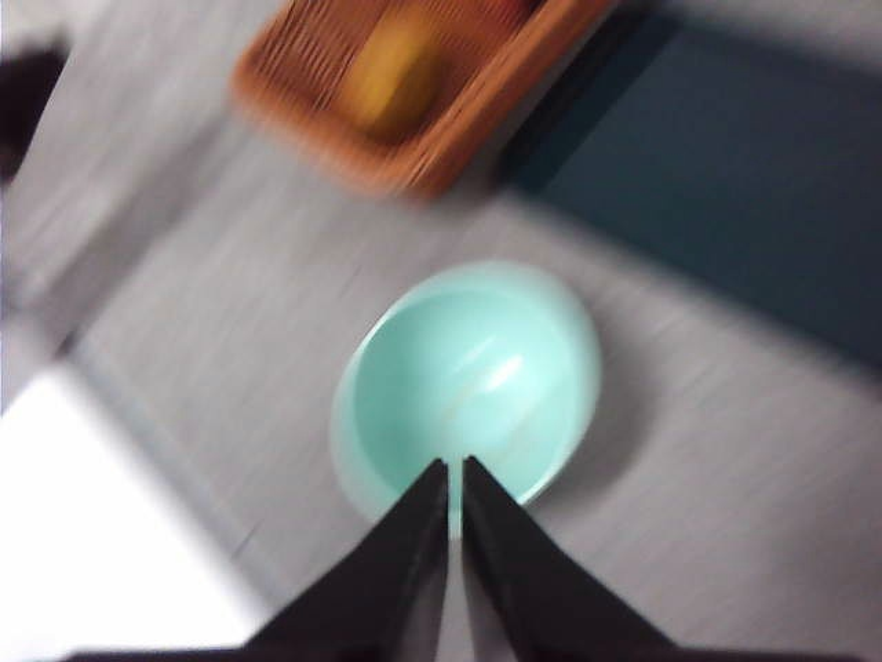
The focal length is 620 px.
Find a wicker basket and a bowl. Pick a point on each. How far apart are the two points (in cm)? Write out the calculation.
Wicker basket: at (290, 72), depth ≈ 45.4 cm
Bowl: at (478, 366), depth ≈ 34.5 cm
Offset across the image ≈ 24.6 cm
Depth offset = 45.4 - 34.5 = 10.9 cm
Straight-line distance = sqrt(offset across the image^2 + depth offset^2) = sqrt(24.6^2 + 10.9^2) = 26.9 cm
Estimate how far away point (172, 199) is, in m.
0.495
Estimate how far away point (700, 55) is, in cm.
38.7
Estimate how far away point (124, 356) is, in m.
0.439
